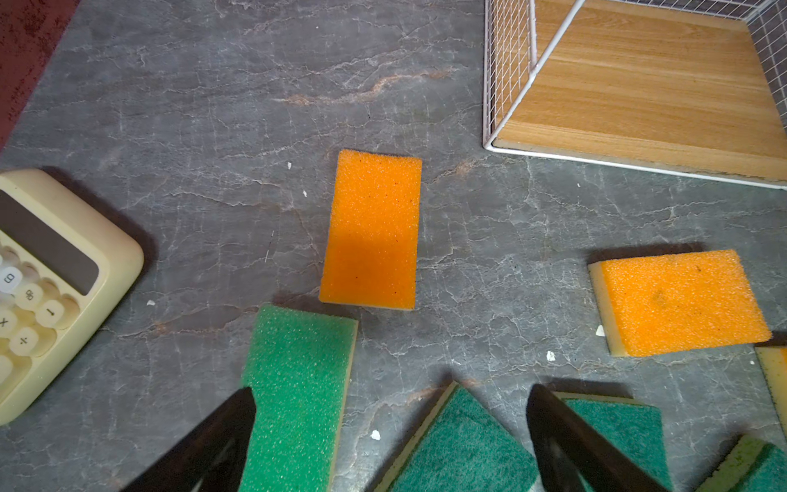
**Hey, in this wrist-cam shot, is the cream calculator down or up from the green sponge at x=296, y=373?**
Up.

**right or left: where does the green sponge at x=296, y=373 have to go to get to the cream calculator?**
Left.

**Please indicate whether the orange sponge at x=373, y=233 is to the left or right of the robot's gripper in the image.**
Left.

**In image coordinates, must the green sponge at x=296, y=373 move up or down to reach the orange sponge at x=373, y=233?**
Up.

